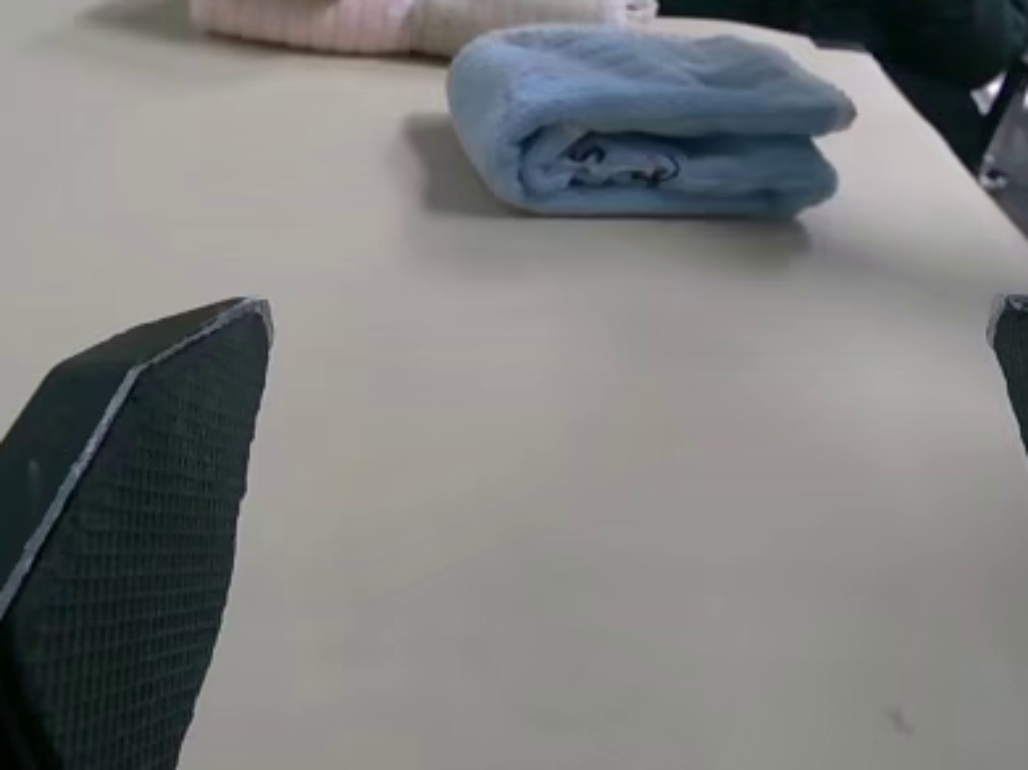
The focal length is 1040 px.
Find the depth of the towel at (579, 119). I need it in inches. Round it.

In this image, the depth of the towel at (579, 119) is roughly 16 inches.

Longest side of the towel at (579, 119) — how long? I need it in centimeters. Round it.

At full length, the towel at (579, 119) measures close to 16 centimeters.

